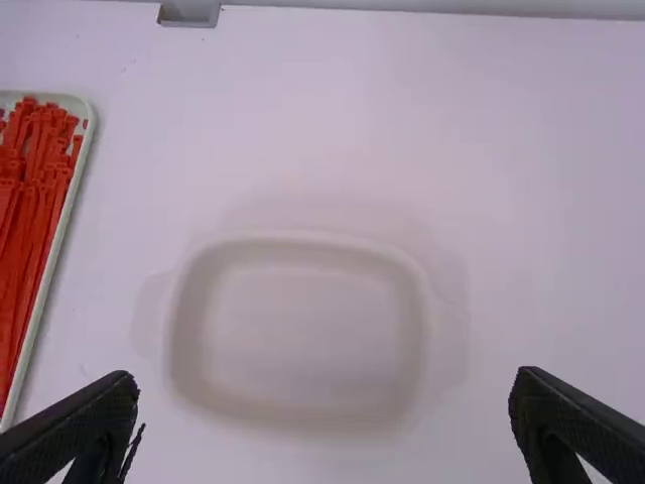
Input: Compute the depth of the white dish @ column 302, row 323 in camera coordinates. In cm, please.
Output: I'd say 31.5 centimeters.
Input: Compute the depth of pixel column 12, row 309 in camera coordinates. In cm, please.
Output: I'd say 32.0 centimeters.
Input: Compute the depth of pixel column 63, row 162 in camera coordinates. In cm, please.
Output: I'd say 35.4 centimeters.
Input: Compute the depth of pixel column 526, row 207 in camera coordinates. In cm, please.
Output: I'd say 34.0 centimeters.
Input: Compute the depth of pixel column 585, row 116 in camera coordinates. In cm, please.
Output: I'd say 36.4 centimeters.
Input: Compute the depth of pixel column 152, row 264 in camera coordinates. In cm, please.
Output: I'd say 33.7 centimeters.
